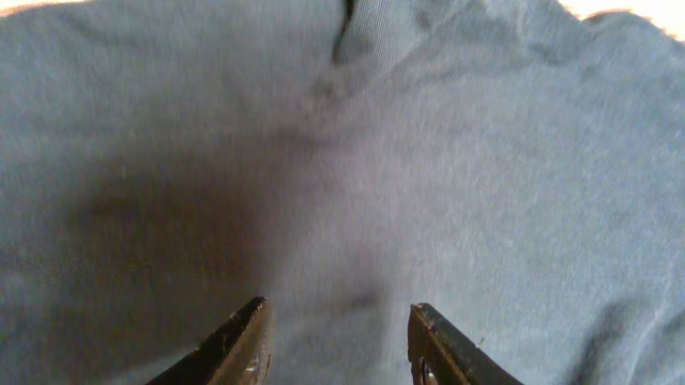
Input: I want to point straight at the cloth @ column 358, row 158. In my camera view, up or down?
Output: Up.
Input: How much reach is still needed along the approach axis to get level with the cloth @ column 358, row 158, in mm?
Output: 41 millimeters.
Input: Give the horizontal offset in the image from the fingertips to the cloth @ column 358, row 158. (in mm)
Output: Right by 6 millimeters.
